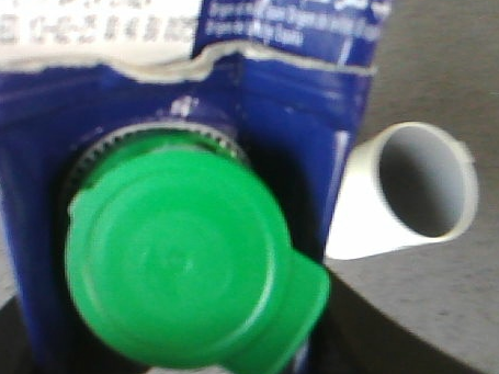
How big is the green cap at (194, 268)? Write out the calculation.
Actual size ≈ 3.7 cm
Endpoints: (82, 187), (300, 344)
Size in the image = √((300 - 82)² + (344 - 187)²) = 269 px
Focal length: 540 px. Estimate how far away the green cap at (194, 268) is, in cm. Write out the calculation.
Depth = focal length × actual size / size in the image = 540 × 3.7 / 269 = 7.4 cm
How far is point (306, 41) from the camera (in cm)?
7.7
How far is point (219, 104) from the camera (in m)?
0.084
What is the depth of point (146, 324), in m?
0.068
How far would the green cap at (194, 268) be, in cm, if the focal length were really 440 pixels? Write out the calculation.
Depth = focal length × actual size / size in the image = 440 × 3.7 / 269 = 6.1 cm
